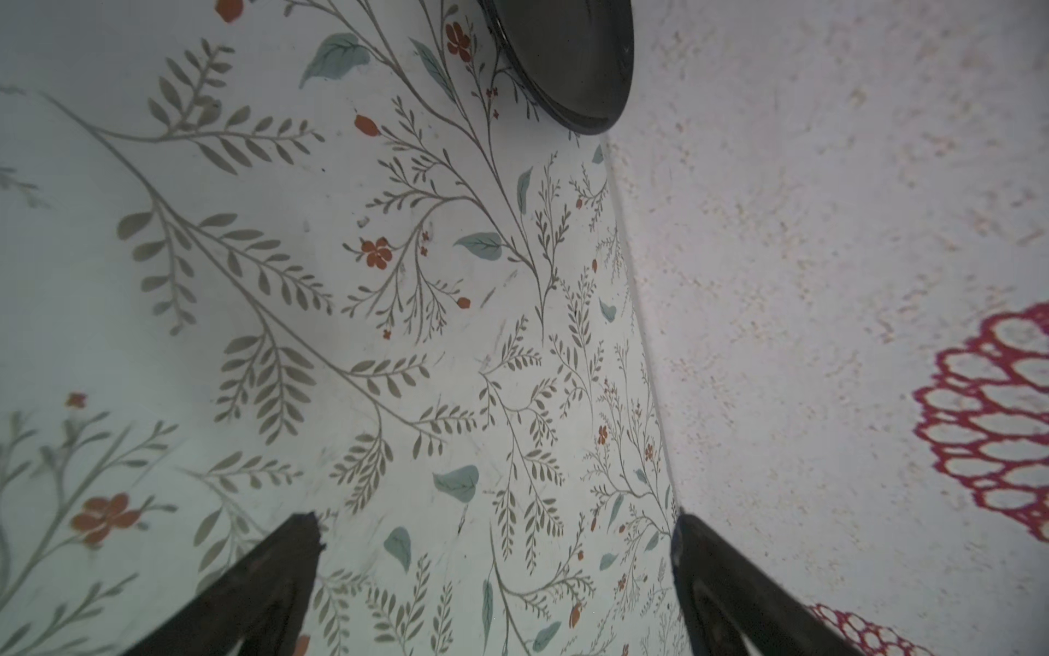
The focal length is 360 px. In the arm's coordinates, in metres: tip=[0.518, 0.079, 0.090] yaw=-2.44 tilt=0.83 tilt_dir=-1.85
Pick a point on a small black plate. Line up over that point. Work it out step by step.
Small black plate: pixel (567, 62)
Where the gripper would land: (357, 447)
Gap right in the picture ≈ 0.120 m
Gap up in the picture ≈ 0.190 m
Picture right, in the arm's axes = (cos(yaw), sin(yaw)) = (cos(-2.44), sin(-2.44)) = (-0.764, -0.645)
Picture up, in the arm's axes = (-sin(yaw), cos(yaw)) = (0.645, -0.764)
Move = gap right × picture right + gap up × picture up = 0.120 × (-0.764, -0.645) + 0.190 × (0.645, -0.764) = (0.031, -0.223) m
New position = tip + move = (0.518, 0.079) + (0.031, -0.223) = (0.549, -0.144) m
Length of the move = √(0.031² + (-0.223)²) = 0.225 m
Already lined up (within 0.02 m)? 0.225 ≥ 0.02, so no
